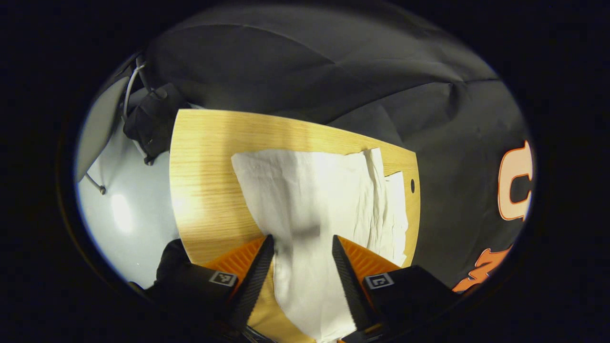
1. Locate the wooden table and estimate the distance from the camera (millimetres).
x=205, y=190, 124 millimeters
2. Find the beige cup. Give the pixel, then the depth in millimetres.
Not in view.
